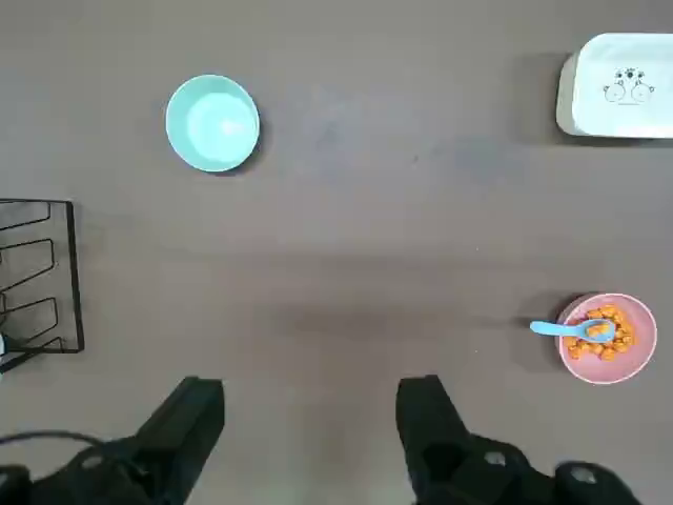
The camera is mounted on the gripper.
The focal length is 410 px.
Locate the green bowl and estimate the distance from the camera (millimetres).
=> 212,123, 556 mm
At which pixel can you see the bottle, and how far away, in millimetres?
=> No bottle visible.
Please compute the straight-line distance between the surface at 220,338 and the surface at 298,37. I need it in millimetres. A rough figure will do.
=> 442
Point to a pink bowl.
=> 634,366
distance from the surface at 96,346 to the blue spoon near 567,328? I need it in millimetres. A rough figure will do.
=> 690
